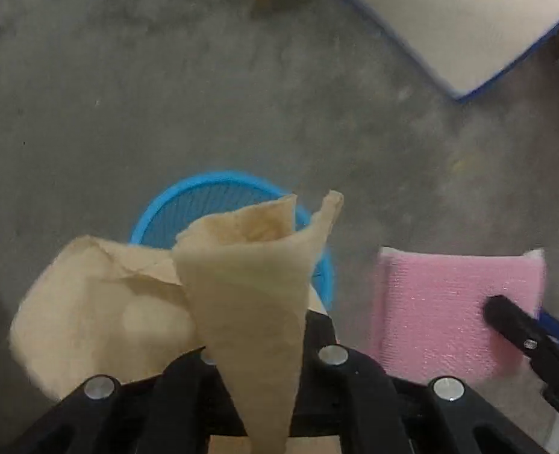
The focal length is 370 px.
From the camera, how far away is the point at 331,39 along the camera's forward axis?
0.960m

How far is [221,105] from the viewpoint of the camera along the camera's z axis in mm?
748

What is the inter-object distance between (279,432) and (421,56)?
125.2cm

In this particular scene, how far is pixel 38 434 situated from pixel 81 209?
605 millimetres

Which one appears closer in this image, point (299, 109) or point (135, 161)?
point (135, 161)

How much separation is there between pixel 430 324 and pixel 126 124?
0.646 metres

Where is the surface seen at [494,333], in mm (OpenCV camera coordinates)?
(130, 68, 192)

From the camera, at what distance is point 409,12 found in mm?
980

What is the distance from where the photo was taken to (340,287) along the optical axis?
72.0 cm

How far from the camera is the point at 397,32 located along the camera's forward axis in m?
1.054

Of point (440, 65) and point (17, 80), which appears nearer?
point (17, 80)

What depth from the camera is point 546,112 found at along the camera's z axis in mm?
1542

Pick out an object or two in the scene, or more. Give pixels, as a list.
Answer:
- crumpled brown paper bag (249, 291)

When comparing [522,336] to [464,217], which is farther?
[464,217]

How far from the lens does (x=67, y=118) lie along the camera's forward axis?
1.992 ft

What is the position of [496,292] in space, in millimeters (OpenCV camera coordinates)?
(130, 42, 193)

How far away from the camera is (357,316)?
714 millimetres

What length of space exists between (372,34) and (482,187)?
599mm
